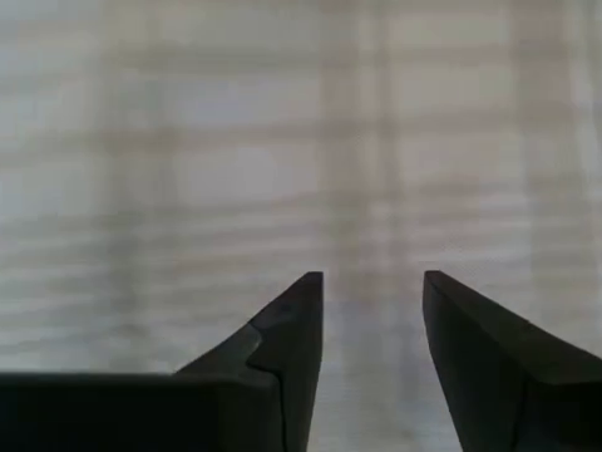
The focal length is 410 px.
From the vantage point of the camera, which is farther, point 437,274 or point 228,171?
point 228,171

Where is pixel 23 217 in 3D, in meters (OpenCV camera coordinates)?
(-0.086, -0.003, 0.133)

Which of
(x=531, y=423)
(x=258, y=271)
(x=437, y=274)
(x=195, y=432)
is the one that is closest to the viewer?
(x=195, y=432)

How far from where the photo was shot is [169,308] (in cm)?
12.9

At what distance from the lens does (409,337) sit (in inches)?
4.92

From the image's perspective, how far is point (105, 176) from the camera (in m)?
0.13

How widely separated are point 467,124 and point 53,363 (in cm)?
15.0

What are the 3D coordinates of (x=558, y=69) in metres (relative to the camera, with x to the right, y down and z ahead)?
(0.087, -0.053, 0.128)

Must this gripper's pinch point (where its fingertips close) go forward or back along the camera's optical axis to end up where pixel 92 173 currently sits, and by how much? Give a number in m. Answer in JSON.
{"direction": "forward", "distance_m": 0.025}

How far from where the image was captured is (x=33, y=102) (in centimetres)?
13.5

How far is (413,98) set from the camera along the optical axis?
0.13 metres

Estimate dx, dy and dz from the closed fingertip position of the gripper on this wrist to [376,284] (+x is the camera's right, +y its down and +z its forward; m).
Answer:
(0.003, 0.000, 0.018)

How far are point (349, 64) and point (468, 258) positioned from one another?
7.3 cm

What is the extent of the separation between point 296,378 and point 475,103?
10.7 cm

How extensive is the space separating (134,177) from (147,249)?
2.3 cm

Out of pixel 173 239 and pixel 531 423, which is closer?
pixel 531 423

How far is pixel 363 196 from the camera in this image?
128mm

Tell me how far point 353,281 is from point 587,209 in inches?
3.22

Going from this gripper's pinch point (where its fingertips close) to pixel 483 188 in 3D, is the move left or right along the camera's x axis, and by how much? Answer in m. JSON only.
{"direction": "right", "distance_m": 0.039}

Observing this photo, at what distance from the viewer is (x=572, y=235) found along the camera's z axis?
125 mm

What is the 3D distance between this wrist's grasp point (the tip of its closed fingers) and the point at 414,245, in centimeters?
2.7

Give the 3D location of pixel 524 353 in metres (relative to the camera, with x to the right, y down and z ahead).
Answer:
(0.035, 0.020, 0.060)

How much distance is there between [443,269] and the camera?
126 millimetres

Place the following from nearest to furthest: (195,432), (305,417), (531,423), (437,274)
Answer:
(195,432)
(531,423)
(305,417)
(437,274)

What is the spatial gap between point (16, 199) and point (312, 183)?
0.09 meters

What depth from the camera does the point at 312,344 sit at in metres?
0.08

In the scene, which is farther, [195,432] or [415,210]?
[415,210]
